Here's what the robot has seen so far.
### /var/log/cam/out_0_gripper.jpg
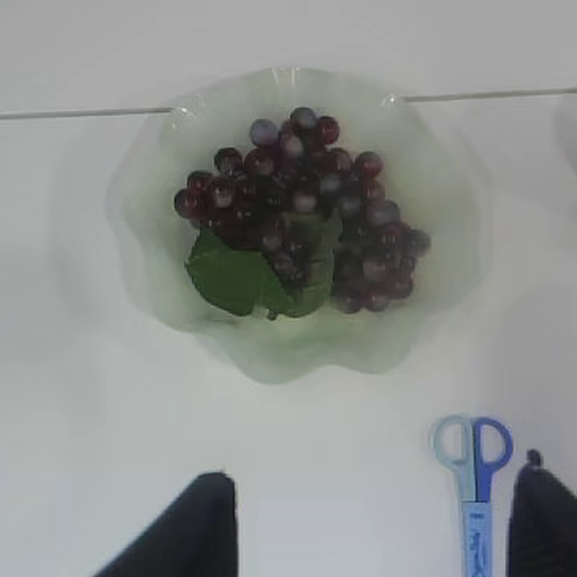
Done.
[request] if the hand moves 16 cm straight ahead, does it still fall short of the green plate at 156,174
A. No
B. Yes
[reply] B
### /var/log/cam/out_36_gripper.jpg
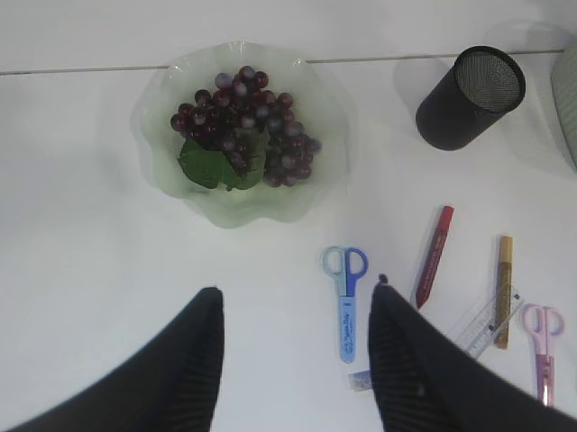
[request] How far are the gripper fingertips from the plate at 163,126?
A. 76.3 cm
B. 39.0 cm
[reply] B
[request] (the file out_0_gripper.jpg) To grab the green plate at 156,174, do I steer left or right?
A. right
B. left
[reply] B
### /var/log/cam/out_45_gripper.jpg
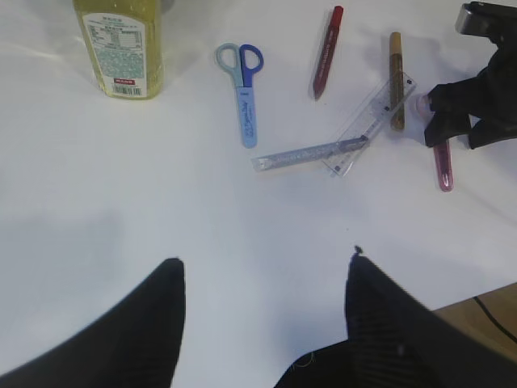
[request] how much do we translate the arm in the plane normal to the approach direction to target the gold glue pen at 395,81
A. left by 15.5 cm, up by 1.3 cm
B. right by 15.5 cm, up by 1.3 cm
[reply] B
